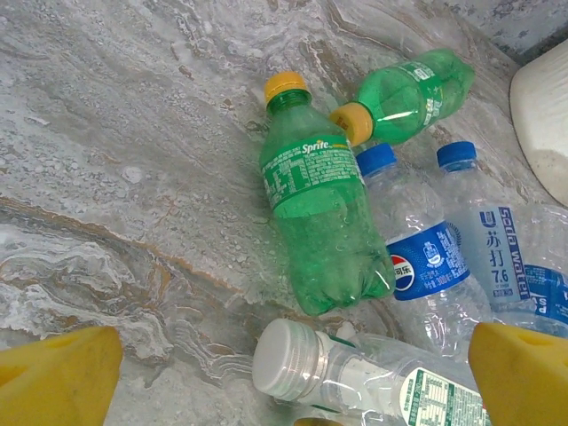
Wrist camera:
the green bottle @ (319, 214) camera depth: 19.7 cm
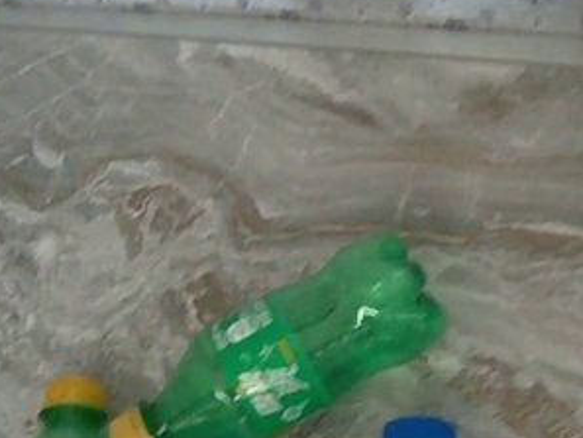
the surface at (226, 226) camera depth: 44.5 cm
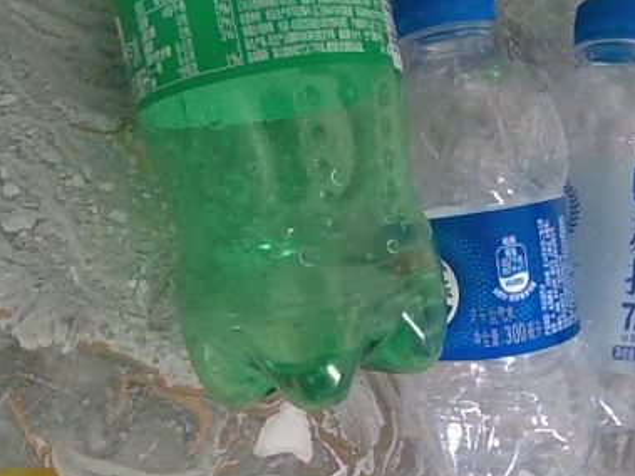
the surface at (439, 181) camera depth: 18.1 cm
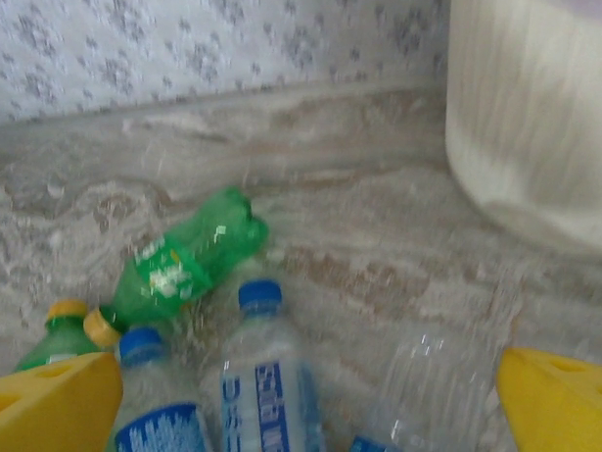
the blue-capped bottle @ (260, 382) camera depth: 23.1 cm
